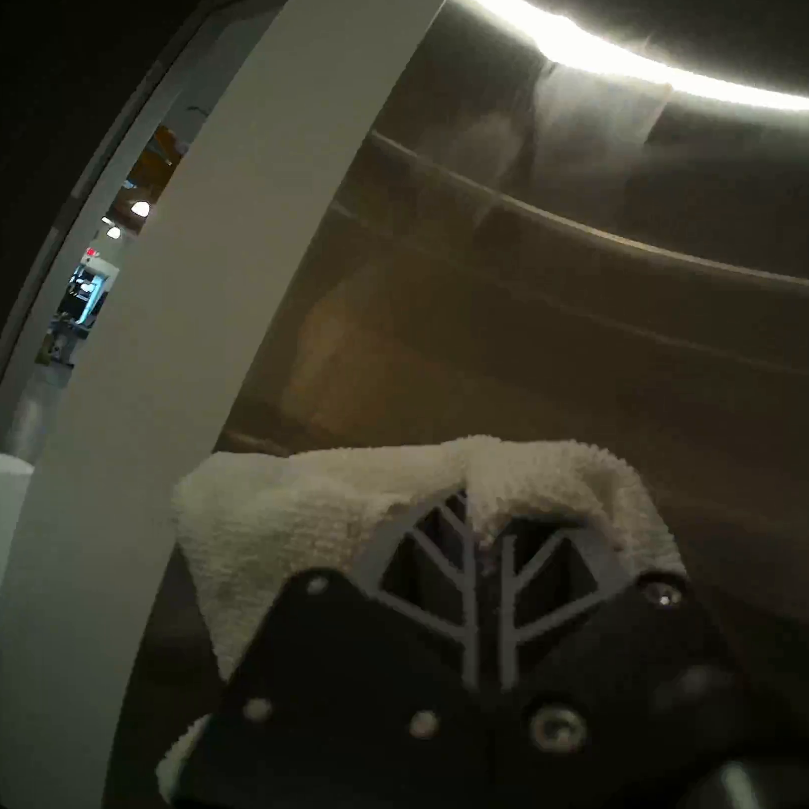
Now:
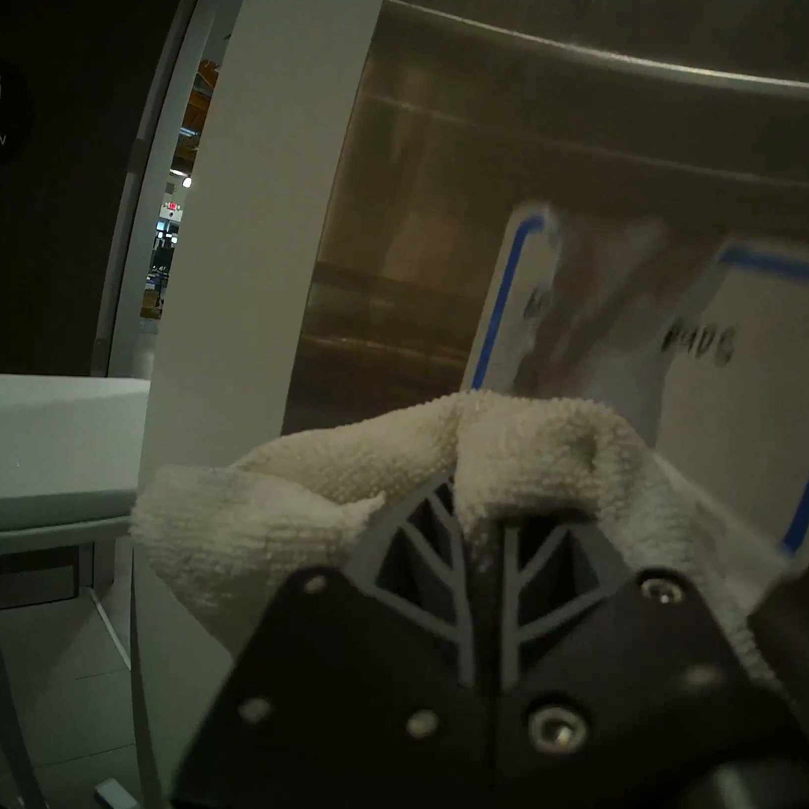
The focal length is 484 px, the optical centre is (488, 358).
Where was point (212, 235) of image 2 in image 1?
[118, 392]
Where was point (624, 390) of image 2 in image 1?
hidden
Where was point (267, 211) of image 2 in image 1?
[173, 398]
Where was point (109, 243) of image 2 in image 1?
[18, 289]
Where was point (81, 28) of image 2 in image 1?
[49, 69]
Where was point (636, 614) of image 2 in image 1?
on the gripper
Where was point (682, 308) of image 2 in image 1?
hidden
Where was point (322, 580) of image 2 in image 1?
on the gripper
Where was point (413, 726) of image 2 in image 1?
on the gripper
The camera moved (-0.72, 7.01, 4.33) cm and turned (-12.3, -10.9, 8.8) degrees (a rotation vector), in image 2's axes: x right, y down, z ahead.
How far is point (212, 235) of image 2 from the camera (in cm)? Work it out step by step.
Same point in image 1: (118, 392)
Lens distortion: too large to triangulate
Depth ≈ 31.4 cm
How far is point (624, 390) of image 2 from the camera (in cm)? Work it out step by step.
Same point in image 1: hidden, so can't triangulate
Depth ≈ 9.0 cm
